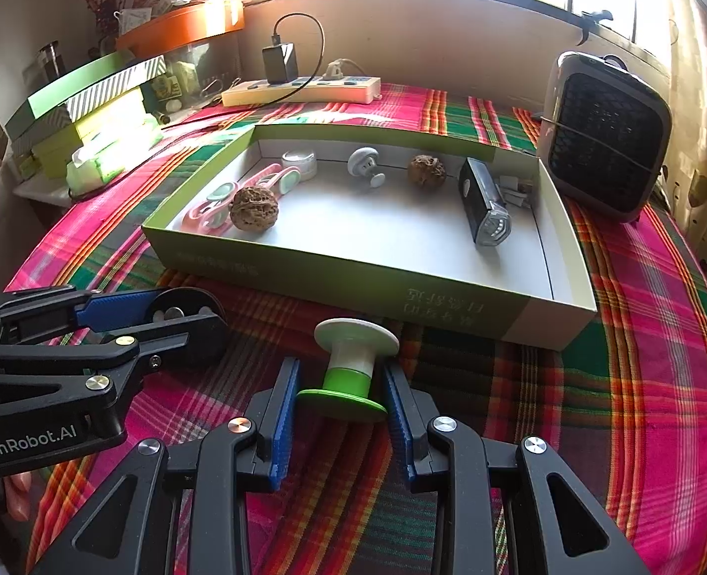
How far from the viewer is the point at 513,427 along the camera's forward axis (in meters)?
0.11

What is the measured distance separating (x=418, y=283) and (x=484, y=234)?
78mm

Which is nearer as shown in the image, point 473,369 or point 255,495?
point 255,495

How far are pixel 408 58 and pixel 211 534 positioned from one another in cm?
64.1

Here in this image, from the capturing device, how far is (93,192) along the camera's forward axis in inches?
10.63

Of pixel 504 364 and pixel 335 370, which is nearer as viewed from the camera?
pixel 335 370

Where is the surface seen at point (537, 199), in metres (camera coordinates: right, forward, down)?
(0.137, 0.191, -0.065)

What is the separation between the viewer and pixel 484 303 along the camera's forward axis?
0.391 ft

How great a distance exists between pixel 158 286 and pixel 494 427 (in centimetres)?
20.0

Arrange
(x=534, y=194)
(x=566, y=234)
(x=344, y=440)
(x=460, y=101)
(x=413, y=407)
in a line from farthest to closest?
(x=460, y=101) → (x=534, y=194) → (x=566, y=234) → (x=344, y=440) → (x=413, y=407)

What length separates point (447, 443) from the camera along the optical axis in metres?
0.07

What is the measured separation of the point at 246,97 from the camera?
1.317 ft

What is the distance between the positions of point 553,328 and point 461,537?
107 millimetres

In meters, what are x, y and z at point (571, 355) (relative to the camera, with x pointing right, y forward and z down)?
(0.115, 0.128, 0.035)

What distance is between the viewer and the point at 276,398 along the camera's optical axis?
3.56 inches

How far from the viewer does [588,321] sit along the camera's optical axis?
0.11m

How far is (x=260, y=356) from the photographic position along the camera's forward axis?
137 millimetres
